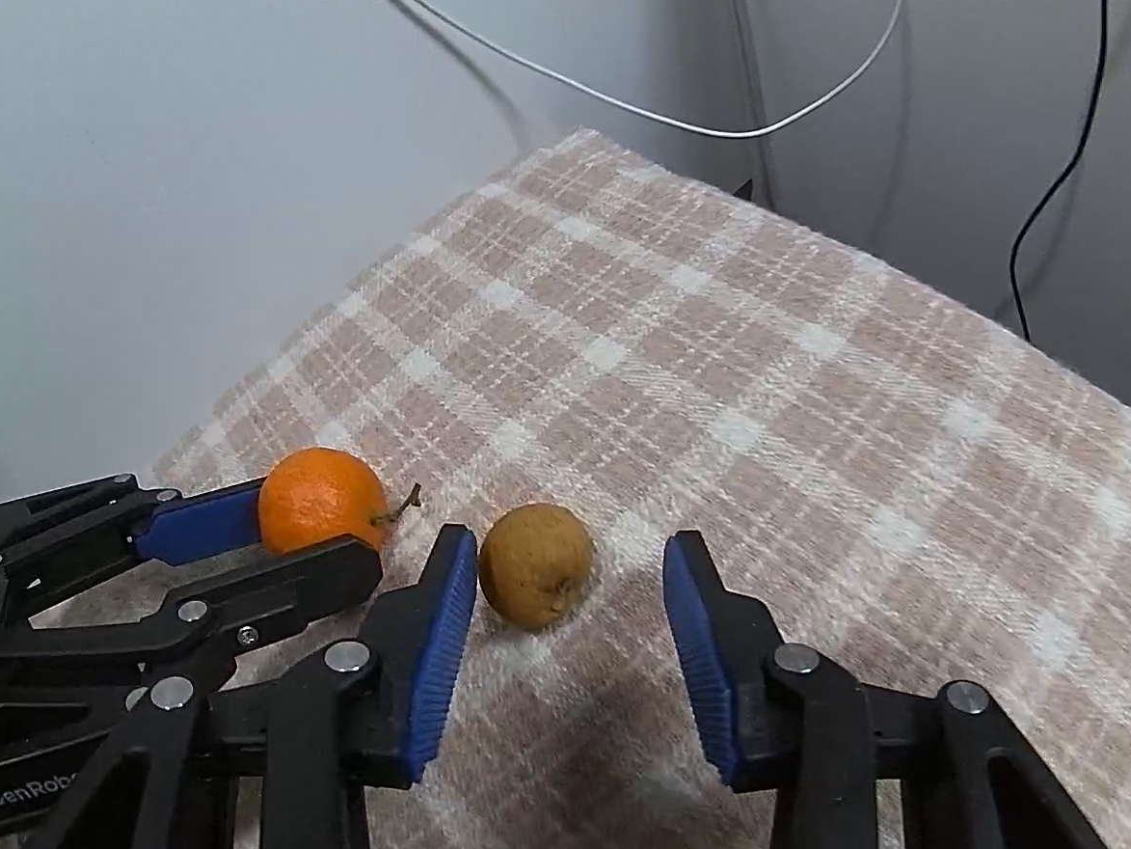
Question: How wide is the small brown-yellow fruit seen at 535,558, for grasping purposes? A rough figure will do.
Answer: 0.03m

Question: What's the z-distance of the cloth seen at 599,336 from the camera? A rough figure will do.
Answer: 0.18m or so.

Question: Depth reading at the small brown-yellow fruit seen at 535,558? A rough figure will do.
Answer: About 0.12m.

